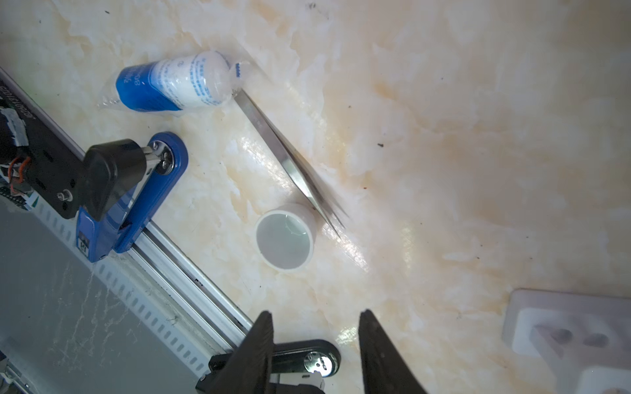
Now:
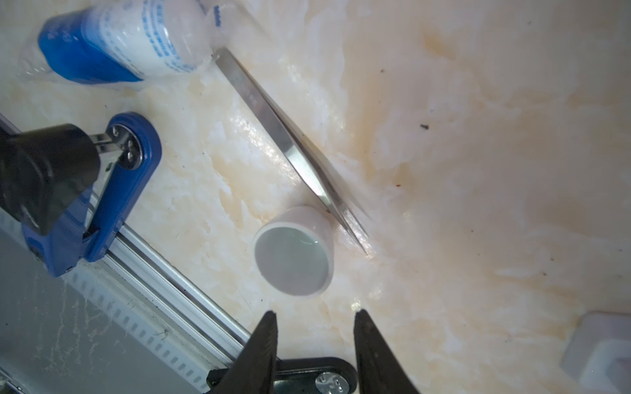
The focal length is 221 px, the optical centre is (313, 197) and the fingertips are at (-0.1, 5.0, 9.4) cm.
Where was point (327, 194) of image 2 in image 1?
[313, 195]
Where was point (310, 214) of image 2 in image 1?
[299, 209]
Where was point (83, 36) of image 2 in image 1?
[148, 82]
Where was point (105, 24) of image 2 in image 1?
[165, 75]
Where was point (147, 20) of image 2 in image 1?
[193, 73]
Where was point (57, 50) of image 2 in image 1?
[127, 90]
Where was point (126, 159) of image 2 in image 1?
[160, 167]
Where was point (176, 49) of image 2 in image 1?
[209, 91]
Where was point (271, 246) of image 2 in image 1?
[269, 230]
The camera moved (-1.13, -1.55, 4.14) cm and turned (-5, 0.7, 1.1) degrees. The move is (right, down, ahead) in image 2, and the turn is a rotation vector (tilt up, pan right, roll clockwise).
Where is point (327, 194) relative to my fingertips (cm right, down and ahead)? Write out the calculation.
Same point in image 1: (313, 195)
Lens distortion: small
Without the rotation = (313, 195) rotated by (5, -0.7, -1.1) degrees = (310, 176)
Disparity in y = 176 - 194 = -18 px
Pixels from centre = 176 - 197 = -21 px
Depth = (focal length * move down - pixels from centre * move ahead) / disparity = (221 * (-1.55) - (-21) * 4.14) / (-18) = (-342.55 - (-86.94)) / (-18) = -255.61 / (-18) = 14.2 cm
Right of the camera = (x - centre x) * depth / focal length = (327 - 313) * 14.2 / 221 = 0.9 cm
Down from the camera = (y - centre y) * depth / focal length = (194 - 197) * 14.2 / 221 = -0.2 cm
From the fingertips = (right, down, depth) - fingertips = (0.9, -0.2, 14.2) - (-0.1, 5.0, 9.4) = (1.0, -5.2, 4.8) cm
Between the fingers? no
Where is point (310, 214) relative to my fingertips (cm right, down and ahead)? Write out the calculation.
Same point in image 1: (299, 209)
Lens distortion: small
Without the rotation = (299, 209) rotated by (5, -0.7, -1.1) degrees = (296, 190)
Disparity in y = 190 - 214 = -24 px
Pixels from centre = 190 - 197 = -7 px
Depth = (focal length * move down - pixels from centre * move ahead) / disparity = (221 * (-1.55) - (-7) * 4.14) / (-24) = (-342.55 - (-28.98)) / (-24) = -313.57 / (-24) = 13.1 cm
Right of the camera = (x - centre x) * depth / focal length = (310 - 313) * 13.1 / 221 = -0.2 cm
Down from the camera = (y - centre y) * depth / focal length = (214 - 197) * 13.1 / 221 = 1.0 cm
From the fingertips = (right, down, depth) - fingertips = (-0.2, 1.0, 13.1) - (-0.1, 5.0, 9.4) = (-0.1, -4.0, 3.7) cm
Between the fingers? no
